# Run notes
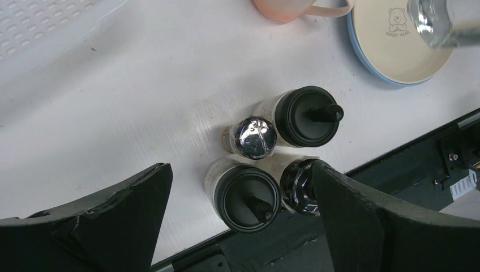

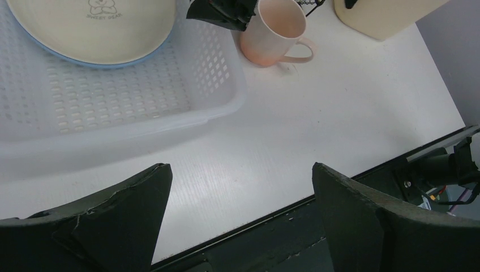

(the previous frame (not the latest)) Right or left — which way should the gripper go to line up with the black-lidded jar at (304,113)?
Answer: right
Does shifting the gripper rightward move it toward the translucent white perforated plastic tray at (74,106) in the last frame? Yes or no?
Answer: no
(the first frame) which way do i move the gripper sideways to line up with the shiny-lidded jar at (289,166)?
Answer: right
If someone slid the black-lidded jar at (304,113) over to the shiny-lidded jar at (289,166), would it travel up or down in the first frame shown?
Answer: down
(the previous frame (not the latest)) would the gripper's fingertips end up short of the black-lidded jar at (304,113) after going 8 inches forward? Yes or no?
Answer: no
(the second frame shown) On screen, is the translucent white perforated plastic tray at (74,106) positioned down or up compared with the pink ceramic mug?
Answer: down
